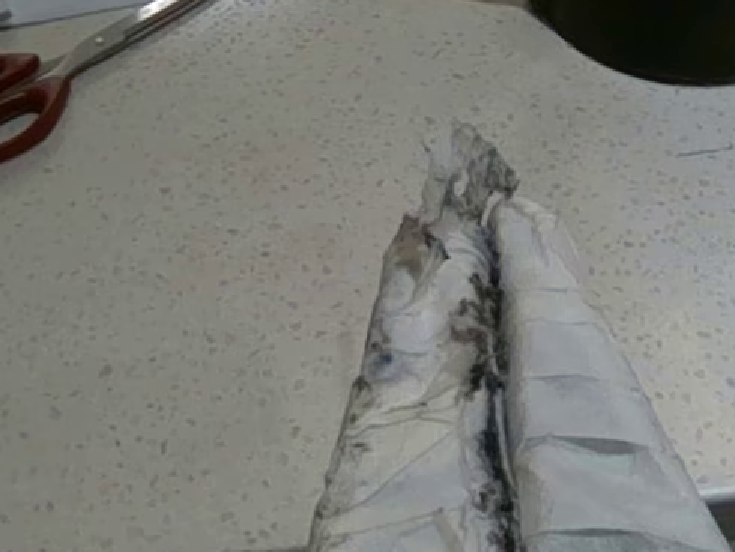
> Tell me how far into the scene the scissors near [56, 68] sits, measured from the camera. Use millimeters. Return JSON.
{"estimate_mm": 442}
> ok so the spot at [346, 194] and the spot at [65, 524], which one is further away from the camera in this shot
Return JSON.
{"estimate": "spot at [346, 194]"}
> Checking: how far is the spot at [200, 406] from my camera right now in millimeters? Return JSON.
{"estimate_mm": 336}
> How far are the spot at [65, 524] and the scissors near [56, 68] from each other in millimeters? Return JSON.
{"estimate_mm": 221}
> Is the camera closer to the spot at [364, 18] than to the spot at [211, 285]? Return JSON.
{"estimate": false}
